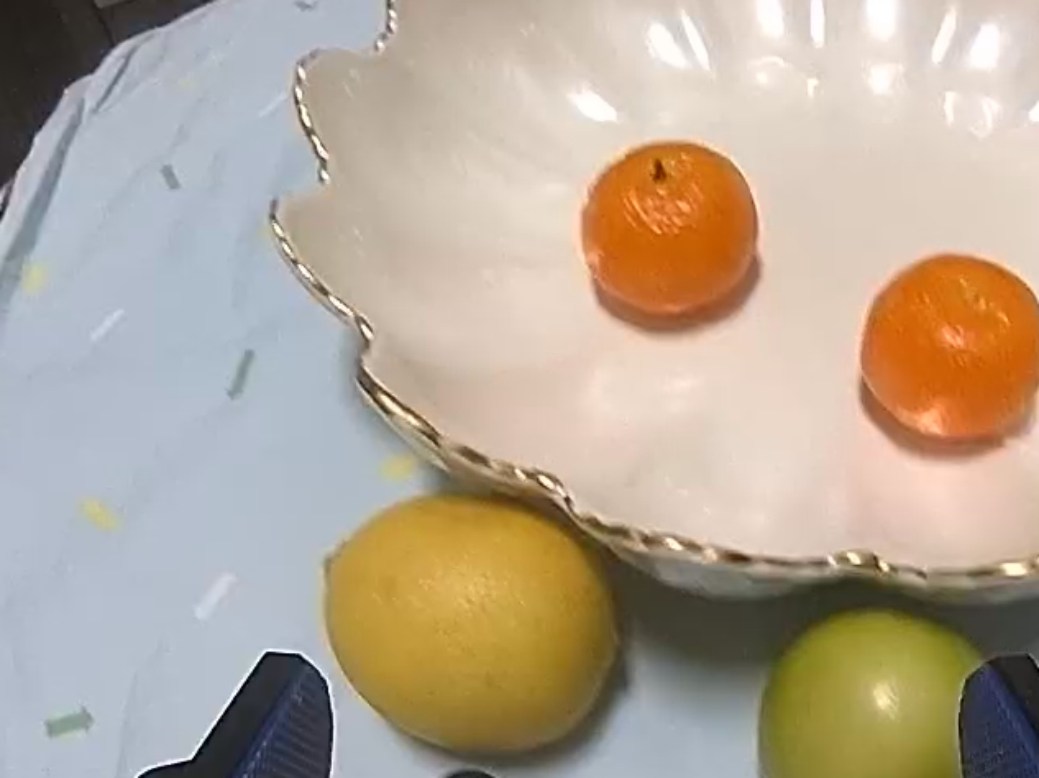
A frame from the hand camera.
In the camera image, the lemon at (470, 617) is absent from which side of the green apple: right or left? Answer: right
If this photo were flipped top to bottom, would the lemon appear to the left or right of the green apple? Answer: left
